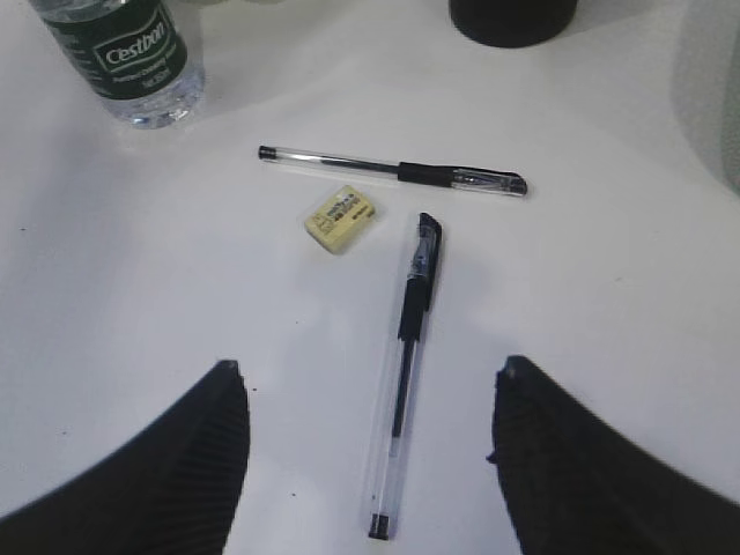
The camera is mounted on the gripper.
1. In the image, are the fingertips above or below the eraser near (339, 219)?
below
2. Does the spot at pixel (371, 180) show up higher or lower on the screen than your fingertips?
higher
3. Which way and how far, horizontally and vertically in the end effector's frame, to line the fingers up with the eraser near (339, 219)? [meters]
left by 0.011 meters, down by 0.030 meters
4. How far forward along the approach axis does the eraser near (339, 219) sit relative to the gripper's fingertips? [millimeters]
174 millimeters
